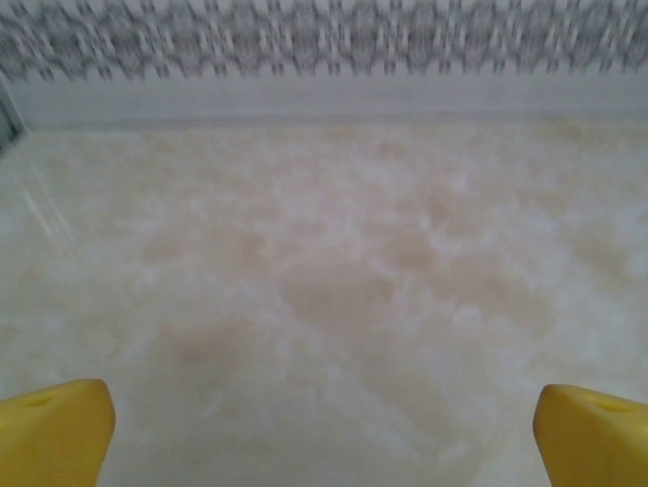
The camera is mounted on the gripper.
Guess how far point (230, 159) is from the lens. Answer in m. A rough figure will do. 0.39 m
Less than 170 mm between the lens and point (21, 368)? Nope
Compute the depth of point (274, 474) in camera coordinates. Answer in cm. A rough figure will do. 19 cm
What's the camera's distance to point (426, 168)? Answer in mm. 381 mm
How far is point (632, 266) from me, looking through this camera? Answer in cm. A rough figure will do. 29 cm
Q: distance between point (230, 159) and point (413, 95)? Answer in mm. 221 mm
